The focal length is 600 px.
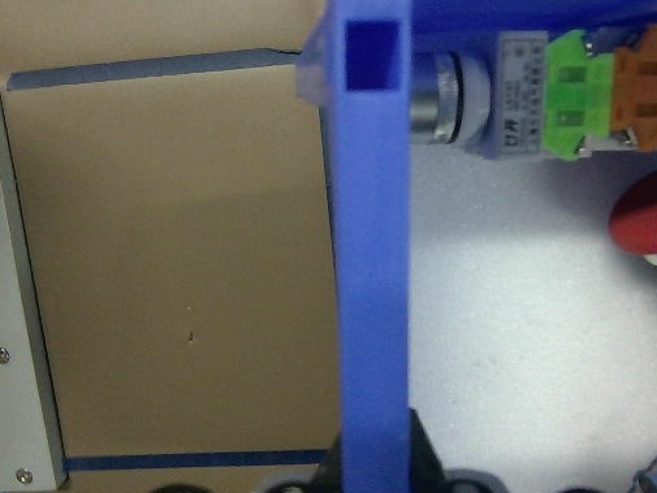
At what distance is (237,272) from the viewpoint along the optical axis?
35.4cm

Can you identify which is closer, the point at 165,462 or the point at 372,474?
the point at 372,474

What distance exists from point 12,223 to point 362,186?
0.326m

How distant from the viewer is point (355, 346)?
10.2 centimetres

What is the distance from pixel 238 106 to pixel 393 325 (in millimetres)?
256

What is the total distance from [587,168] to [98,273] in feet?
0.913

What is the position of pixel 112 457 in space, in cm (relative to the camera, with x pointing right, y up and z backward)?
(-13.7, -13.4, -38.9)

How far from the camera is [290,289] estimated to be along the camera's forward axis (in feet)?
1.165

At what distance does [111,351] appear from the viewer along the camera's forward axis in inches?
14.73

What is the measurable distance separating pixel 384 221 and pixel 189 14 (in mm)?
273

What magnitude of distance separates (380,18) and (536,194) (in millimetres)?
223

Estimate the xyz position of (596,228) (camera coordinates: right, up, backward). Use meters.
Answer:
(0.132, 0.009, -0.294)

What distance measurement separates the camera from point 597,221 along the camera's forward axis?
29.3cm

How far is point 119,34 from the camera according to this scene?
1.089 ft

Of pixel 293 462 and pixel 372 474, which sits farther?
pixel 293 462

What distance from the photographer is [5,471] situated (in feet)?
1.274

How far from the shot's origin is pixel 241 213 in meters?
0.346

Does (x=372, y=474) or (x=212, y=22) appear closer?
(x=372, y=474)

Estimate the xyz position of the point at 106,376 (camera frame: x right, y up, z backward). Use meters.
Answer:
(-0.138, -0.081, -0.379)

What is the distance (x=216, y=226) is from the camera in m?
0.348

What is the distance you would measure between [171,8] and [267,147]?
0.091 m
